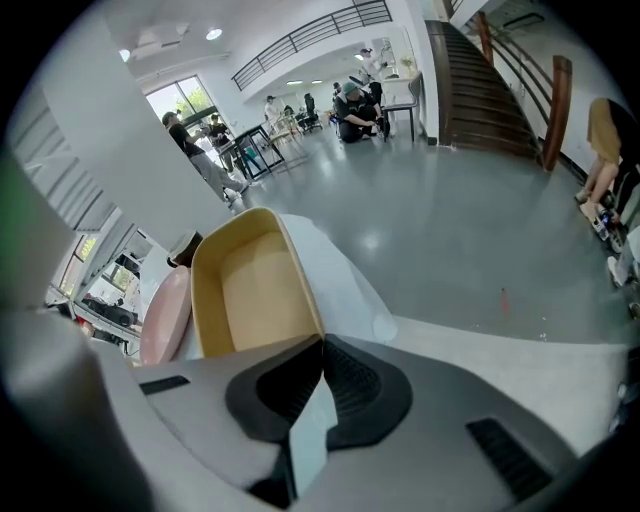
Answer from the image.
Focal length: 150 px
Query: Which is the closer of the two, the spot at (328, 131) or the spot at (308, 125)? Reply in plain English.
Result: I'd say the spot at (328, 131).
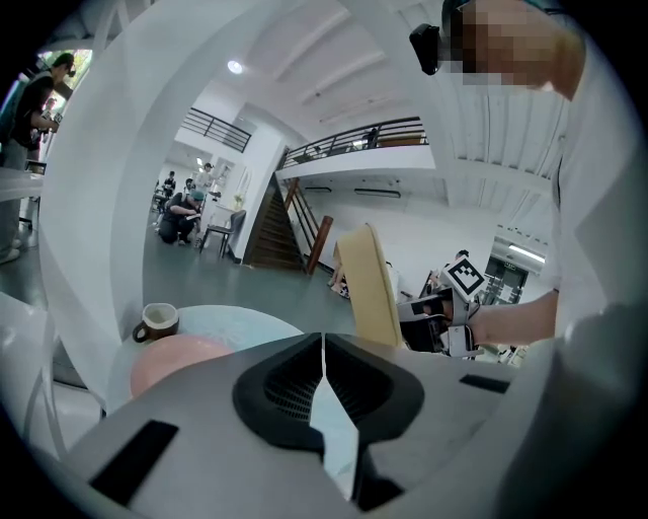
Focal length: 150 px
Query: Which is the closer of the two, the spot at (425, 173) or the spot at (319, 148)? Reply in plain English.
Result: I'd say the spot at (425, 173).
